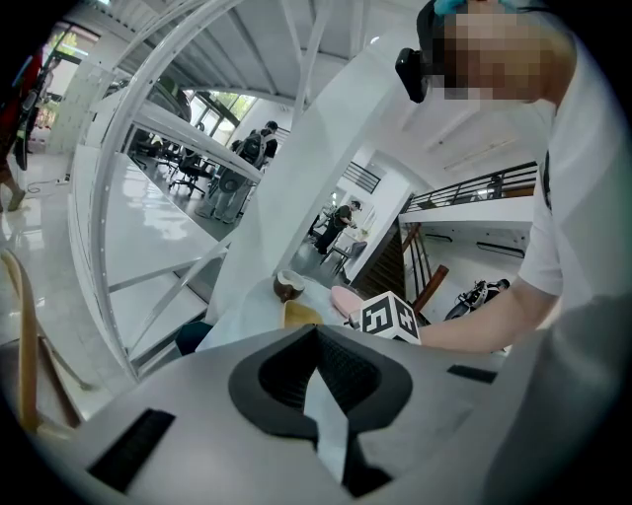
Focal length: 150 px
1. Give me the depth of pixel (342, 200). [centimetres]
About 553.2 cm.
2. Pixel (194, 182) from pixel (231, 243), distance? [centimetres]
The distance is about 285.2 cm.
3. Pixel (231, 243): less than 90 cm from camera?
yes
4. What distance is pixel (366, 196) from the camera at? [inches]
About 211.1 in from the camera.
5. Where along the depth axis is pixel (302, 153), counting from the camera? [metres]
Around 0.460 m.
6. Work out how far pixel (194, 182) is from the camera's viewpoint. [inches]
I'd estimate 86.6 in.
